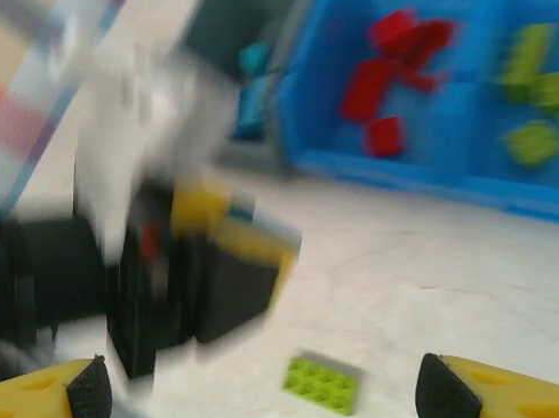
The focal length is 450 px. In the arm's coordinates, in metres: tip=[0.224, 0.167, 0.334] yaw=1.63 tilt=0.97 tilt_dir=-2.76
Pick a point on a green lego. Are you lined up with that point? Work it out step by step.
Green lego: pixel (333, 390)
Going straight down, the gripper lands at: (437, 409)
Error right in the picture ≈ -0.080 m
Error up in the picture ≈ 0.017 m
Picture right, in the arm's axes = (cos(yaw), sin(yaw)) = (cos(1.63), sin(1.63)) = (-0.059, 0.998)
Picture up, in the arm's axes = (-sin(yaw), cos(yaw)) = (-0.998, -0.059)
Move = error right × picture right + error up × picture up = -0.080 × (-0.059, 0.998) + 0.017 × (-0.998, -0.059) = (-0.012, -0.081) m
Goal = tip + move = (0.224, 0.167) + (-0.012, -0.081) = (0.212, 0.086) m
Length of the move = √((-0.012)² + (-0.081)²) = 0.082 m
Lined up (within 0.02 m)? 0.082 ≥ 0.02, so no
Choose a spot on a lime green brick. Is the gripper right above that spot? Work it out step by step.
Lime green brick: pixel (533, 144)
Going straight down, the gripper lands at: (437, 409)
Error right in the picture ≈ 0.113 m
Error up in the picture ≈ 0.199 m
Picture right, in the arm's axes = (cos(yaw), sin(yaw)) = (cos(1.63), sin(1.63)) = (-0.059, 0.998)
Picture up, in the arm's axes = (-sin(yaw), cos(yaw)) = (-0.998, -0.059)
Move = error right × picture right + error up × picture up = 0.113 × (-0.059, 0.998) + 0.199 × (-0.998, -0.059) = (-0.205, 0.101) m
Goal = tip + move = (0.224, 0.167) + (-0.205, 0.101) = (0.019, 0.268) m
Length of the move = √((-0.205)² + 0.101²) = 0.229 m
Lined up (within 0.02 m)? 0.229 ≥ 0.02, so no
